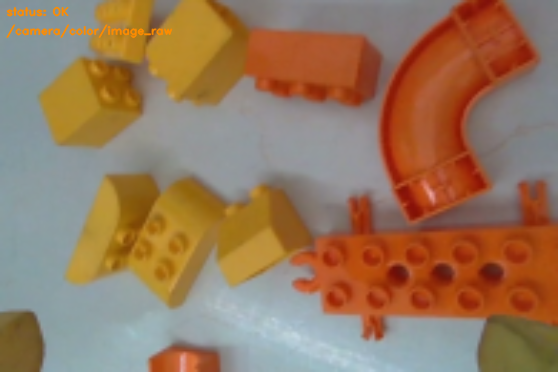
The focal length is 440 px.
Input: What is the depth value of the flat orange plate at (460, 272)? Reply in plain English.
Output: From the look of it, the flat orange plate at (460, 272) is 0.156 metres from the camera.
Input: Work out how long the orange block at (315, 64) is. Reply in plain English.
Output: The physical length of the orange block at (315, 64) comes to roughly 0.053 metres.
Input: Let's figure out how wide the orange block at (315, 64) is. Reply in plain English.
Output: From the image, the width of the orange block at (315, 64) is estimated at 0.025 metres.
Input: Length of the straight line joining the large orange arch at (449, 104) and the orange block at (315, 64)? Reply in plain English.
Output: The straight-line distance between the large orange arch at (449, 104) and the orange block at (315, 64) is 0.052 metres.
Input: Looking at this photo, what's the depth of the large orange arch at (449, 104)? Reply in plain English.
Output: The distance between the lens and the large orange arch at (449, 104) is 0.163 metres.
